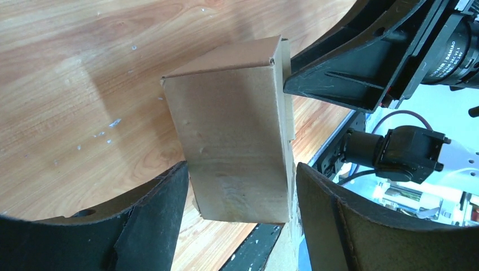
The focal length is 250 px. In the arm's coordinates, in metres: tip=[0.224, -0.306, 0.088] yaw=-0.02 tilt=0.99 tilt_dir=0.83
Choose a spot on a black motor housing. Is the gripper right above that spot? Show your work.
Black motor housing: at (458, 46)
Where the gripper would land: (241, 166)
Gap right in the image ≈ 0.158 m
Gap up in the image ≈ 0.082 m
Image right, in the arm's axes = (cos(yaw), sin(yaw)) = (cos(-0.02), sin(-0.02)) = (1.000, -0.020)
Image up, in the arm's axes = (-sin(yaw), cos(yaw)) = (0.020, 1.000)
Move = gap right · image right + gap up · image up = 0.158 · (1.000, -0.020) + 0.082 · (0.020, 1.000) = (0.160, 0.079) m
New position = tip + move = (0.224, -0.306) + (0.160, 0.079) = (0.384, -0.227) m
Length of the move = √(0.160² + 0.079²) = 0.178 m
Lined up (within 0.02 m)? 0.178 ≥ 0.02, so no
